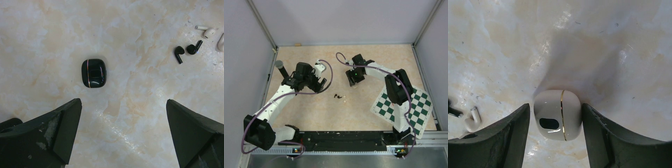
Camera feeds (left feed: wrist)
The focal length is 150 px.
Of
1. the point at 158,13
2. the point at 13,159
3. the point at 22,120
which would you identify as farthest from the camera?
the point at 22,120

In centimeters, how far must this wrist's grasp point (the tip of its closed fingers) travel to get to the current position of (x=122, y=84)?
14.2

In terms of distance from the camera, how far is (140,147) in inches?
11.66

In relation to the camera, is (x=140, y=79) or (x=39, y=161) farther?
(x=140, y=79)

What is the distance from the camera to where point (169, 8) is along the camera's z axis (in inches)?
10.22

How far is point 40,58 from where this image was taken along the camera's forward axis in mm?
313

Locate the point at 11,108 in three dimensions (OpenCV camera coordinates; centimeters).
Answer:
(-21.3, 5.2, 33.6)

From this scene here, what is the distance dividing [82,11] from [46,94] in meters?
0.179

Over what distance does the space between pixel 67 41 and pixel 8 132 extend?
0.823 feet

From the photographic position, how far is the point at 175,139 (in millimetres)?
119

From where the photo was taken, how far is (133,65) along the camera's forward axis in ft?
0.924

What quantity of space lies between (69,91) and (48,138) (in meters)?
0.226

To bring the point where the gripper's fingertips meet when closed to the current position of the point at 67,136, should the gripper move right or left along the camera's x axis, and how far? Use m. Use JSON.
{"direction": "left", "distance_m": 0.044}

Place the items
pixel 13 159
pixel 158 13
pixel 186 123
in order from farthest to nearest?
pixel 158 13, pixel 186 123, pixel 13 159

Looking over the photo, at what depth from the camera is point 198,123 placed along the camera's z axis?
82mm

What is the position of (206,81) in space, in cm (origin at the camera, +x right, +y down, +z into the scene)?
(17.0, -0.5, 26.1)

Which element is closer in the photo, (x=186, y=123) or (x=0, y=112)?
(x=186, y=123)

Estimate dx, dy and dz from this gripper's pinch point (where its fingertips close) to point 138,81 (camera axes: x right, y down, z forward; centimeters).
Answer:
(4.0, -2.5, 13.4)

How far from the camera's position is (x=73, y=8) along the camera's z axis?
29.0 centimetres

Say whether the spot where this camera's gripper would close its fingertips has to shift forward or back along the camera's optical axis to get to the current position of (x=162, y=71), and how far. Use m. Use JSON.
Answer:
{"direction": "forward", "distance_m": 0.125}

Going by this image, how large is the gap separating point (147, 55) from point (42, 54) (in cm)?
20.8

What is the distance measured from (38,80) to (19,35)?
0.098 meters

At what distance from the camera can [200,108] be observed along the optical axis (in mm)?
268

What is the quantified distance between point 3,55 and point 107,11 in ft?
0.765

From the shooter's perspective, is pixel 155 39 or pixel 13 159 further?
pixel 155 39

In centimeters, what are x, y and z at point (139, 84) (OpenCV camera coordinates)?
(5.2, 0.2, 28.3)

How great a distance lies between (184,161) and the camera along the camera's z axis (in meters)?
0.100
